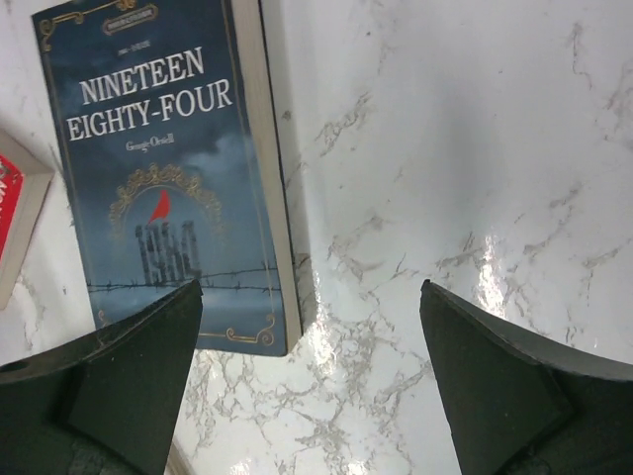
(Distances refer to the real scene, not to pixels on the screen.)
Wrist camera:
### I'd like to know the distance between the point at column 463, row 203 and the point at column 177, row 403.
The 3D distance between the point at column 463, row 203 and the point at column 177, row 403 comes to 15.7 centimeters.

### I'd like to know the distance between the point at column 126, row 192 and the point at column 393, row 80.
The 3D distance between the point at column 126, row 192 and the point at column 393, row 80 comes to 16.6 centimeters.

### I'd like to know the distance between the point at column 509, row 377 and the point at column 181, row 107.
The 3D distance between the point at column 509, row 377 and the point at column 181, row 107 comes to 19.6 centimeters.

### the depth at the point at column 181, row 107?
Seen from the camera, the point at column 181, row 107 lies at a depth of 20.6 centimeters.

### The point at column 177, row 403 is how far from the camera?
The picture puts the point at column 177, row 403 at a depth of 12.4 centimeters.

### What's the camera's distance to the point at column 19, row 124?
The distance from the camera to the point at column 19, row 124 is 27.0 centimeters.

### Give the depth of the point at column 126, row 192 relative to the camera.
In this image, the depth of the point at column 126, row 192 is roughly 23.2 centimeters.

